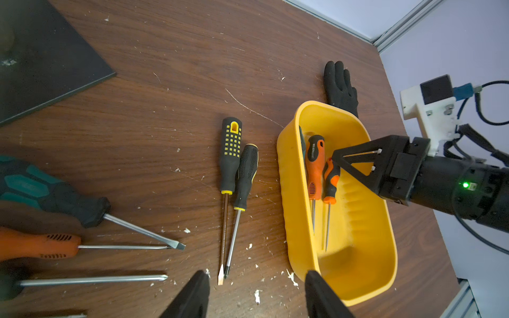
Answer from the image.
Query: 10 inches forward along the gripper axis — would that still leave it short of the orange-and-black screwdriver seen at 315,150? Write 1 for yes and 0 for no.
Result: 0
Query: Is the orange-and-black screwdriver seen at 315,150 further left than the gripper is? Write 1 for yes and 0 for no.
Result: 0
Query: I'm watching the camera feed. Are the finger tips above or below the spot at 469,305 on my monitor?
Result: In the picture, the finger tips are above the spot at 469,305.
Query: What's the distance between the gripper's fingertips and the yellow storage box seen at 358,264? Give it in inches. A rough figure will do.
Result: Roughly 11 inches.
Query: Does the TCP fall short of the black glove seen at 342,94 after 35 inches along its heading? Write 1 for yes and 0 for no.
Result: 0
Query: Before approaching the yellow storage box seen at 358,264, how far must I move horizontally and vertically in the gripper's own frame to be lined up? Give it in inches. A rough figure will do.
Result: You'd move 6 inches to the right and 6 inches down.
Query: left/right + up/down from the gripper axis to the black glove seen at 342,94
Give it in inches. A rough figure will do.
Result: The in-plane displacement from the gripper axis to the black glove seen at 342,94 amounts to 7 inches to the right and 2 inches up.
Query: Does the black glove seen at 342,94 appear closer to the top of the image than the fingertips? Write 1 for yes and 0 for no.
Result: 1.
